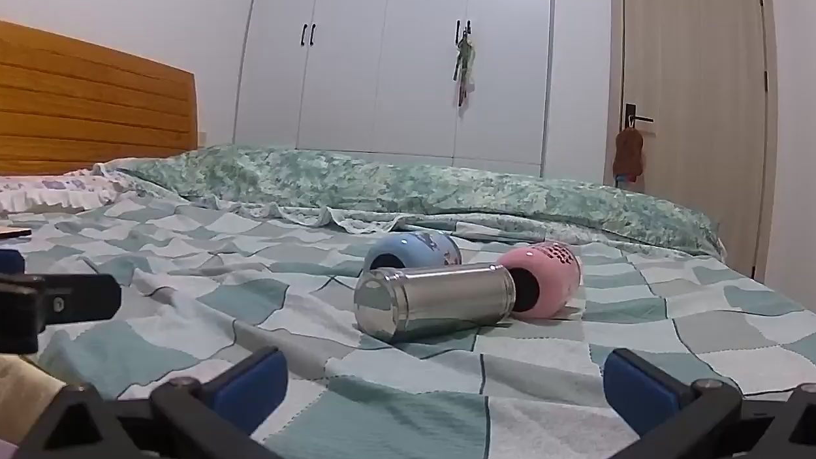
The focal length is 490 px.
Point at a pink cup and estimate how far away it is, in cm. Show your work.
Location: (545, 271)
Opposite edges: (533, 246), (553, 315)
Size in the image = sqrt((553 - 533)**2 + (315 - 246)**2) = 72 px
Real size ~ 7.4 cm
Distance from the camera = focal length * real size / size in the image = 490 * 7.4 / 72 = 50.4 cm
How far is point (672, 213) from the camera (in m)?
1.141
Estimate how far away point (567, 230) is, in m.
1.060
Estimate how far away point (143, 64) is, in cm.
170.1
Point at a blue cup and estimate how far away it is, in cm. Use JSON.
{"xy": [397, 250], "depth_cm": 51.1}
